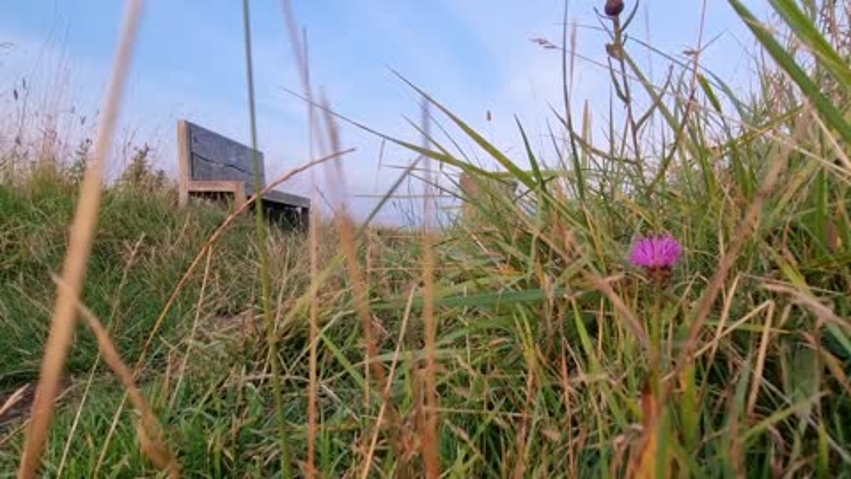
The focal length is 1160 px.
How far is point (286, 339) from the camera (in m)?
0.997
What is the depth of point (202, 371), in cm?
99.5
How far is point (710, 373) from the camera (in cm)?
82.2
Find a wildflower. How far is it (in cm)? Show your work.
Location: (656, 256)
Endpoints: (632, 261), (681, 251)
Apparent size = √((681 − 632)² + (261 − 251)²) = 50 px
Actual size ≈ 3.5 cm
Depth = focal length × actual size / apparent size = 1160 × 3.5 / 50 = 81.2 cm
